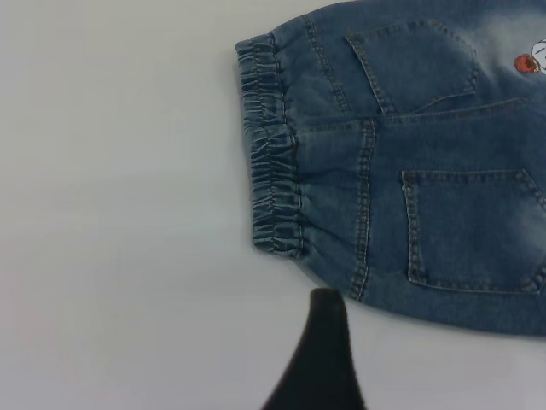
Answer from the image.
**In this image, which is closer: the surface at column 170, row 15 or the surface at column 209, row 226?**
The surface at column 209, row 226, I think.

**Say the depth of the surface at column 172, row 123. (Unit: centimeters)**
That's 51 centimetres.

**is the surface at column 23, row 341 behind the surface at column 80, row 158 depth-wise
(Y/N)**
N

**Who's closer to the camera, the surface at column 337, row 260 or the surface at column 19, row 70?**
The surface at column 337, row 260.

